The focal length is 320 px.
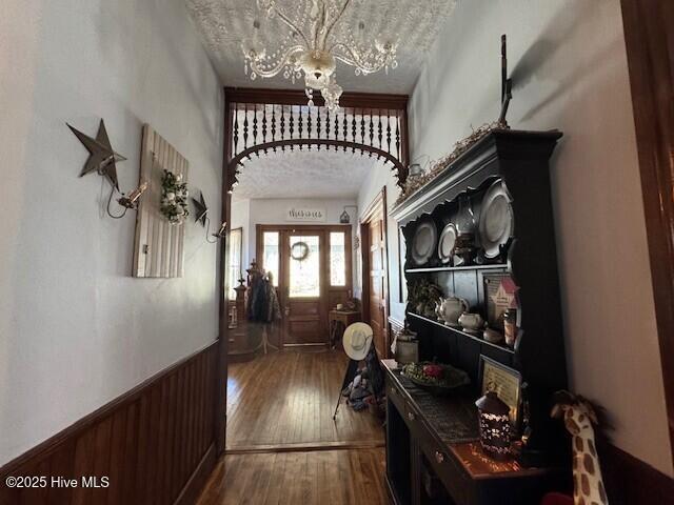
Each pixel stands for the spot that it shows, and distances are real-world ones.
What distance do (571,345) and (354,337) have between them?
2119 millimetres

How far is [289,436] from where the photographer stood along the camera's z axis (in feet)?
8.76

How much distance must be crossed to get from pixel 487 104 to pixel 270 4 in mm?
1052

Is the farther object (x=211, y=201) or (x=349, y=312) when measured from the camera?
(x=349, y=312)

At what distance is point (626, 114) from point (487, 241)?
611 mm

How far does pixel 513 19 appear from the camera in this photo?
1.29 m

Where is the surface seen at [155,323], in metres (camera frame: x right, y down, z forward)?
(-0.86, 0.34, 1.50)

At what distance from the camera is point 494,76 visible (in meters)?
1.44

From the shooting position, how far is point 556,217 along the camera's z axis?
1.03 meters

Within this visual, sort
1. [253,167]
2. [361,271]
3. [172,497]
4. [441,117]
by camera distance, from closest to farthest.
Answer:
[172,497], [441,117], [253,167], [361,271]

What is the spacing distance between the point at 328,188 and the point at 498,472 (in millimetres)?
5053

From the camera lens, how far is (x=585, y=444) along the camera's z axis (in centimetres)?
81

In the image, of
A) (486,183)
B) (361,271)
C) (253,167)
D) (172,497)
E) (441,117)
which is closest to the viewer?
(486,183)

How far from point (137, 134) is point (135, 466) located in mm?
1394

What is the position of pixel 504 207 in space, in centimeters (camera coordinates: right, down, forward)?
(65, -17, 122)

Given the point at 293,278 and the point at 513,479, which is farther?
the point at 293,278

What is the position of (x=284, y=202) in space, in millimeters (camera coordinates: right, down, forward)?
(-1009, -968, 6117)

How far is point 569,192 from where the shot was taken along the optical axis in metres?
0.99

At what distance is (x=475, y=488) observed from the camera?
35.2 inches

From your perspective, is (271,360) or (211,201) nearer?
(211,201)

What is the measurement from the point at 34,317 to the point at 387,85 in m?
2.64

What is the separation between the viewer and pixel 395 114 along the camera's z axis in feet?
9.29

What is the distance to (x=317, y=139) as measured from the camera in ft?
8.88
